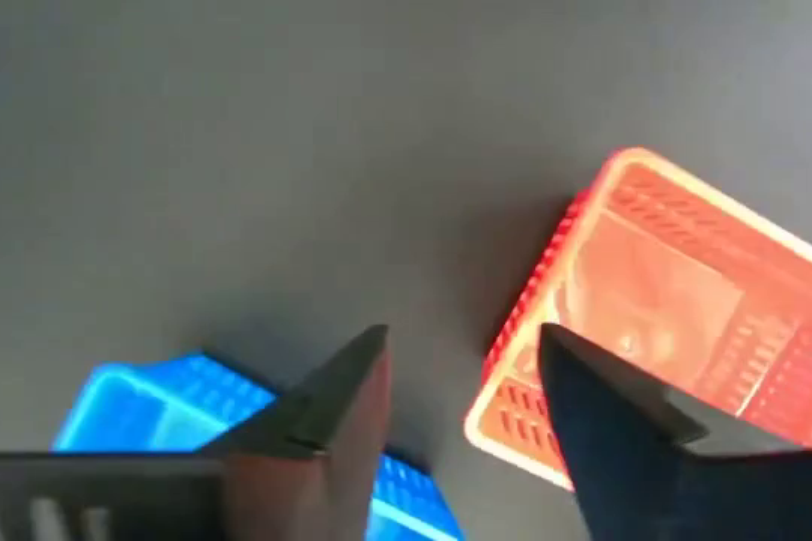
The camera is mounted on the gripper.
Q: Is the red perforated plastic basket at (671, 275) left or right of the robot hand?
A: right
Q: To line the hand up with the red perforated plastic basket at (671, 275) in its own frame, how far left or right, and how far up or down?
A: 9.7 centimeters to the right, 2.5 centimeters down
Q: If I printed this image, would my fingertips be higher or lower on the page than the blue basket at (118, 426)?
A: higher
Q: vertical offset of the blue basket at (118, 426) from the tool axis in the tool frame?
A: 6.0 centimeters down
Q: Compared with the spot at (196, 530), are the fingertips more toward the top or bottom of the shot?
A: top
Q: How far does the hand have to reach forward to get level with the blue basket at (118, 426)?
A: 4.8 centimeters
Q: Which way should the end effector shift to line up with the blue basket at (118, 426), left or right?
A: left
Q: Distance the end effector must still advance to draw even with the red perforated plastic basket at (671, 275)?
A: 11.0 centimeters
